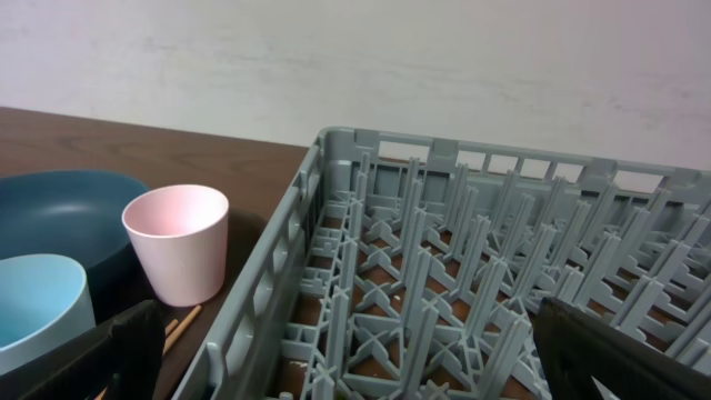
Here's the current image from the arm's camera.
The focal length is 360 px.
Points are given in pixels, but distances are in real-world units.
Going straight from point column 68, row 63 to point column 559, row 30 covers 80.8 cm.
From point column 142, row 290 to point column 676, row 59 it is 70.9 cm.
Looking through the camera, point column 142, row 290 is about 31.6 cm away.
